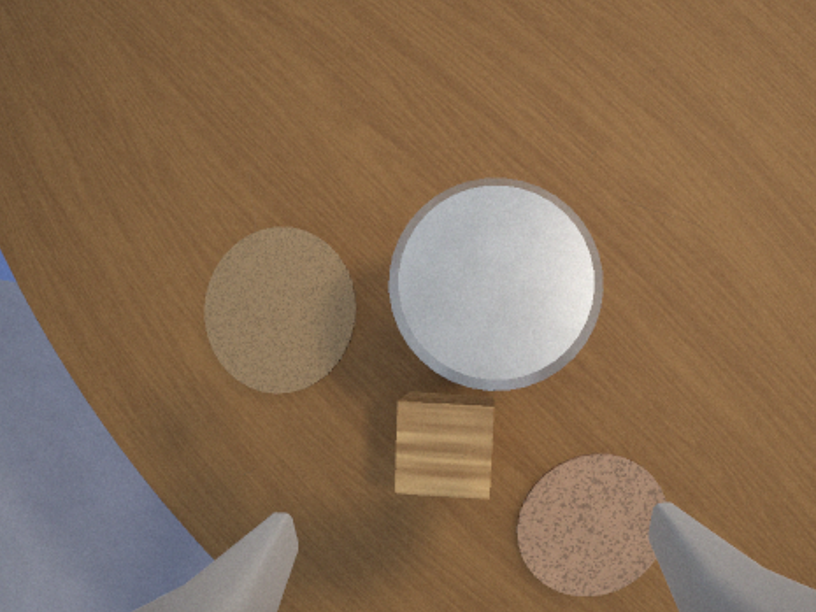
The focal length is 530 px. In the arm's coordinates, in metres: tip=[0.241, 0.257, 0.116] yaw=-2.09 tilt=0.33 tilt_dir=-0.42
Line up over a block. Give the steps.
Block: pixel (444, 444)
Spot straight below the gripper: (478, 449)
Offset right in the image ≈ -0.015 m
Offset up in the image ≈ 0.003 m
Image right, in the arm's axes = (cos(yaw), sin(yaw)) = (cos(-2.09), sin(-2.09)) = (-0.496, -0.868)
Image up, in the arm's axes = (-sin(yaw), cos(yaw)) = (0.868, -0.496)
Move = offset right × image right + offset up × image up = -0.015 × (-0.496, -0.868) + 0.003 × (0.868, -0.496) = (0.010, 0.012) m
Goal = tip + move = (0.241, 0.257) + (0.010, 0.012) = (0.251, 0.269) m
Length of the move = √(0.010² + 0.012²) = 0.016 m
Already lined up (within 0.02 m)? 0.016 < 0.02, so yes
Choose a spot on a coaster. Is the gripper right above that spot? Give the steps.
Coaster: pixel (588, 525)
Spot straight below the gripper: (478, 449)
Offset right in the image ≈ 0.059 m
Offset up in the image ≈ -0.054 m
Image right, in the arm's axes = (cos(yaw), sin(yaw)) = (cos(-2.09), sin(-2.09)) = (-0.496, -0.868)
Image up, in the arm's axes = (-sin(yaw), cos(yaw)) = (0.868, -0.496)
Move = offset right × image right + offset up × image up = 0.059 × (-0.496, -0.868) + (-0.054) × (0.868, -0.496) = (-0.076, -0.024) m
Goal = tip + move = (0.241, 0.257) + (-0.076, -0.024) = (0.165, 0.233) m
Length of the move = √((-0.076)² + (-0.024)²) = 0.080 m
Lined up (within 0.02 m)? 0.080 ≥ 0.02, so no
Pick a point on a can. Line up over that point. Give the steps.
Can: pixel (495, 284)
Spot straight below the gripper: (478, 449)
Offset right in the image ≈ 0.008 m
Offset up in the image ≈ 0.069 m
Image right, in the arm's axes = (cos(yaw), sin(yaw)) = (cos(-2.09), sin(-2.09)) = (-0.496, -0.868)
Image up, in the arm's axes = (-sin(yaw), cos(yaw)) = (0.868, -0.496)
Move = offset right × image right + offset up × image up = 0.008 × (-0.496, -0.868) + 0.069 × (0.868, -0.496) = (0.056, -0.041) m
Goal = tip + move = (0.241, 0.257) + (0.056, -0.041) = (0.297, 0.216) m
Length of the move = √(0.056² + (-0.041)²) = 0.069 m
Already lined up (within 0.02 m)? 0.069 ≥ 0.02, so no
